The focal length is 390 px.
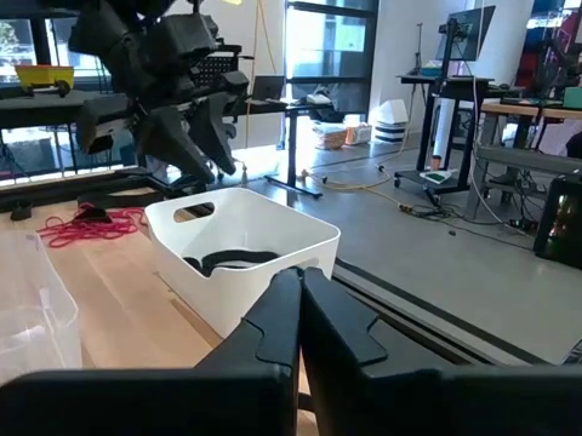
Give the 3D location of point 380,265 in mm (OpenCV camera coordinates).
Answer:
(528, 287, 2389)

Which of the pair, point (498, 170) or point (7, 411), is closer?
point (7, 411)

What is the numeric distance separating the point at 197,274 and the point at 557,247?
2.766 m

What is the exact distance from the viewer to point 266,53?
13.860 ft

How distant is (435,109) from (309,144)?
164.4cm

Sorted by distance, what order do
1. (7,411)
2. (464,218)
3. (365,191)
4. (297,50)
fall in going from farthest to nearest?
(297,50), (365,191), (464,218), (7,411)

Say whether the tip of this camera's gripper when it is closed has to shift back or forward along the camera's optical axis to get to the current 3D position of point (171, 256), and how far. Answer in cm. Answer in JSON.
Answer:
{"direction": "forward", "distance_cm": 28.6}

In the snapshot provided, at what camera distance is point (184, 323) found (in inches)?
14.73

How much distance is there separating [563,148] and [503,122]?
83.7cm

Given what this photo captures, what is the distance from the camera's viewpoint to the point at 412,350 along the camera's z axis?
64 mm

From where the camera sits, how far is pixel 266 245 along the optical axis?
49.6cm

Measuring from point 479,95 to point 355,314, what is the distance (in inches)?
135.47

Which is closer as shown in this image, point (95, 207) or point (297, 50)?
point (95, 207)

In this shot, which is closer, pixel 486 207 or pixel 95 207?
pixel 95 207

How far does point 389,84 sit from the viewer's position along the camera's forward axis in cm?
583.7

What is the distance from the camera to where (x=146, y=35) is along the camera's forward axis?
34.1cm

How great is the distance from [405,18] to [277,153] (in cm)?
300.5

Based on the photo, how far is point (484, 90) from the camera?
307.1 centimetres

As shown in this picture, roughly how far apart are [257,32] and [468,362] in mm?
4284

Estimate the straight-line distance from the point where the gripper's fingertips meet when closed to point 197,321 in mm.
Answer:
297

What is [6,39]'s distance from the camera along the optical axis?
2.758 m

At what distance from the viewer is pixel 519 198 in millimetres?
3102

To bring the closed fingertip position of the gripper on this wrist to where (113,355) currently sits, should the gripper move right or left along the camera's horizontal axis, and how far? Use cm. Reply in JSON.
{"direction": "left", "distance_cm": 15.7}

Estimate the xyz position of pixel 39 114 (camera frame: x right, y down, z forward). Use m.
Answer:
(-0.626, -0.258, 0.935)

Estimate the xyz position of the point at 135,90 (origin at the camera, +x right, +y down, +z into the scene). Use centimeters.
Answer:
(-14.1, -11.5, 34.6)

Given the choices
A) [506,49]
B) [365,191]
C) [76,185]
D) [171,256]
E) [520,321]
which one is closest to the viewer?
[171,256]

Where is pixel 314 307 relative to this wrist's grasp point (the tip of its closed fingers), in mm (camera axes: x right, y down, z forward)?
(1, -1, -28)
